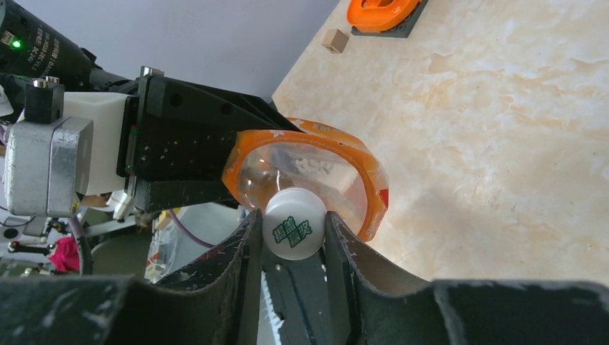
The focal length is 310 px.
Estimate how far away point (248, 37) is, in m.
0.663
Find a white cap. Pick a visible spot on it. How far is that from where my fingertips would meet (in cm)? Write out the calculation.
Where the fingertips would meet: at (296, 217), depth ≈ 14.9 cm
White cap: at (294, 215), depth ≈ 13.5 cm
Forward = object depth - fingertip depth = 13.5 - 14.9 = -1.4 cm
Right of the fingertips ≈ 0.0 cm
Down from the fingertips ≈ -0.3 cm
Straight-line distance = sqrt(forward^2 + right^2 + down^2) = sqrt((-1.4)^2 + 0.0^2 + (-0.3)^2) = 1.4 cm
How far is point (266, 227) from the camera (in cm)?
13.6
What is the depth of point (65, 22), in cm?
54.9
